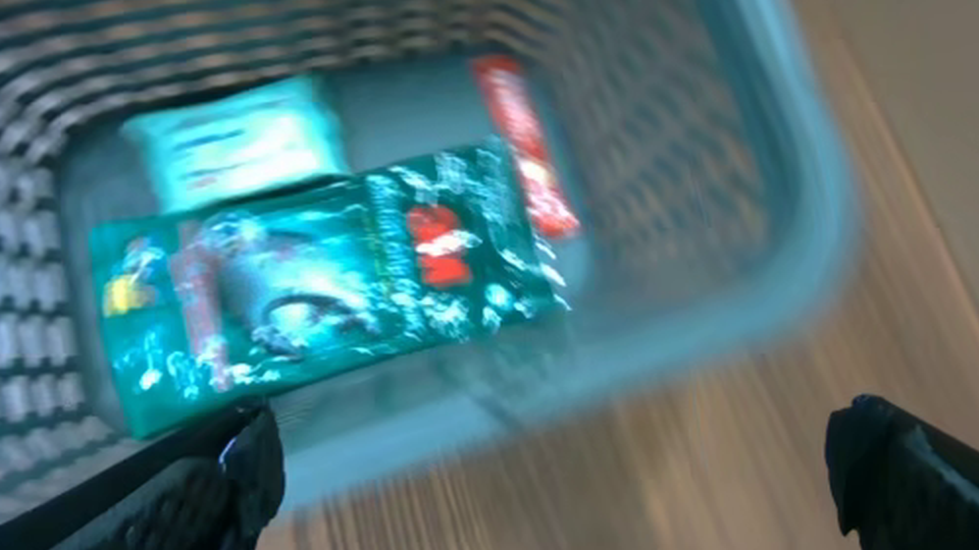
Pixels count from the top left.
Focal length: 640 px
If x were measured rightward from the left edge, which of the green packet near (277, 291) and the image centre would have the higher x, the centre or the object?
the centre
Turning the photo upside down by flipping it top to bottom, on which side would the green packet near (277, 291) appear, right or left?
left
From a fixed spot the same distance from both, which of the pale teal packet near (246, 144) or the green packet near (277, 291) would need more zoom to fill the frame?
the pale teal packet
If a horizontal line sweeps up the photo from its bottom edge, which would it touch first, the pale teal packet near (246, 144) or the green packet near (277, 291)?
the green packet
